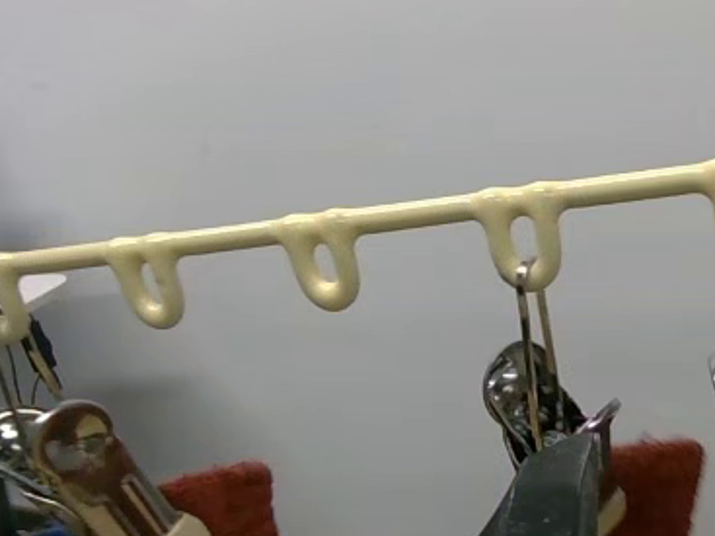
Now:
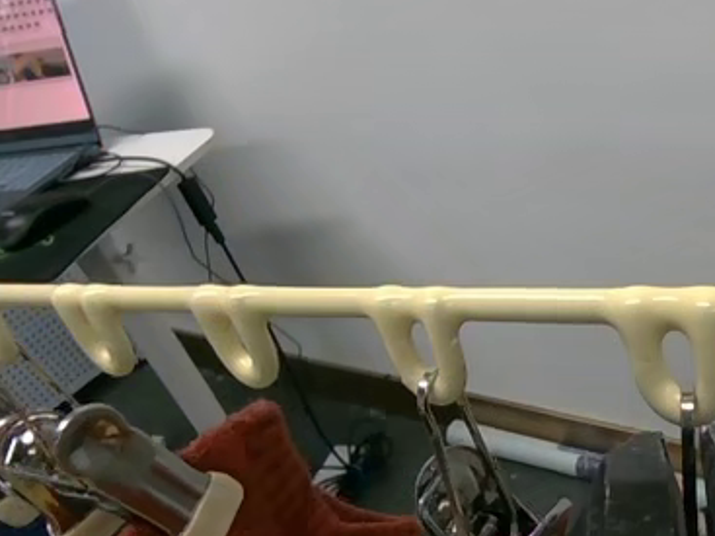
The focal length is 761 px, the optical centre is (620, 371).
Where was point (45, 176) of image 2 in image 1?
out of view
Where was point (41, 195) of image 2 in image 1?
out of view
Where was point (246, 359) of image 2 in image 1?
moved
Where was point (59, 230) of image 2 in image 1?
out of view
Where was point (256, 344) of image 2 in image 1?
moved
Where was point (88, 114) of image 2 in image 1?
out of view
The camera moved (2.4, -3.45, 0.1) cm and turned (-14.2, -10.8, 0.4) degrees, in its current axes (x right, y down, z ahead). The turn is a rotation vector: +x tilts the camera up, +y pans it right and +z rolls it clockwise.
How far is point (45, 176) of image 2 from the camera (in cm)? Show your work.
In image 1: out of view, so can't triangulate
Depth ~ 89.6 cm
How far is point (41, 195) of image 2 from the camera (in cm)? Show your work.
In image 1: out of view, so can't triangulate
Depth ~ 87.0 cm
